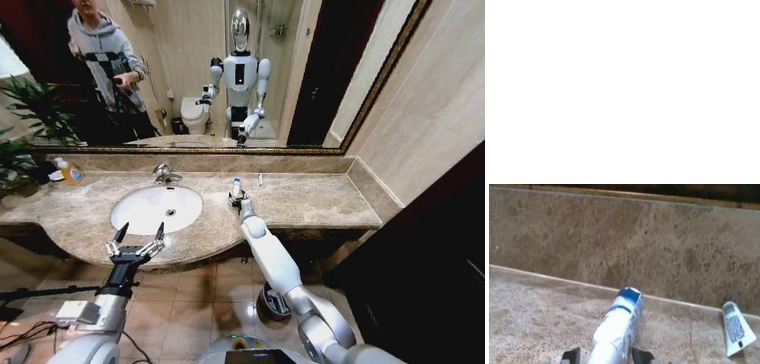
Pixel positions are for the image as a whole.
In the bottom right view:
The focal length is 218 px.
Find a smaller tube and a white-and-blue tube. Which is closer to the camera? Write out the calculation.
Smaller tube: at (736, 327), depth ≈ 26.9 cm
White-and-blue tube: at (615, 331), depth ≈ 22.8 cm
Comparison: 22.8 < 26.9
Answer: white-and-blue tube
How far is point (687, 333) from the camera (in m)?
0.294
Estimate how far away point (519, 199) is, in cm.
39.2
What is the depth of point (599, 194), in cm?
35.8
